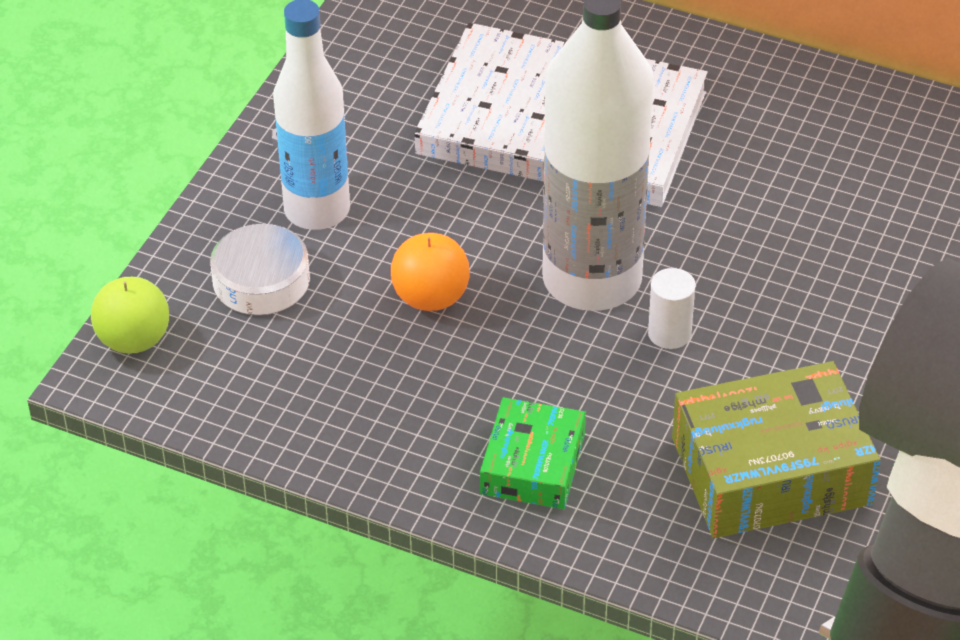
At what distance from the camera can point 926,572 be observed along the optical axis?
133.8 centimetres

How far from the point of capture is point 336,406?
83.00 inches

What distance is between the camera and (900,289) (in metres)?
2.195

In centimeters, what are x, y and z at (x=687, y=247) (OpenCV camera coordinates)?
(18.5, -6.5, 223.2)

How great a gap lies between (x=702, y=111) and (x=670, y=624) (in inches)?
23.27

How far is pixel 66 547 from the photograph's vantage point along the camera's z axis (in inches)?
109.27

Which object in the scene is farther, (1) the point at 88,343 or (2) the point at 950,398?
(1) the point at 88,343

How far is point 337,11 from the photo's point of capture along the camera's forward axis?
8.052 ft

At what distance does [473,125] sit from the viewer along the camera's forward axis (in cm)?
230.3

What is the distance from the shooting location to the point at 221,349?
2.153 m

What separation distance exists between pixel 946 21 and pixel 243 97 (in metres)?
1.188

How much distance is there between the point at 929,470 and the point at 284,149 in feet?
3.240

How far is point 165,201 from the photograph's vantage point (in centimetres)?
314.4

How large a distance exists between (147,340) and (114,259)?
0.973 m

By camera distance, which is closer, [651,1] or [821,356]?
[821,356]

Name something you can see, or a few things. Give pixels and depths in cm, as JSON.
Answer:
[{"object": "cylinder", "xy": [671, 308], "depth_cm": 211.1}, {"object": "bottle", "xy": [310, 126], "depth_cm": 215.8}]

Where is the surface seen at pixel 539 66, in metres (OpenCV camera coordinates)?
(0.056, -0.239, 2.357)
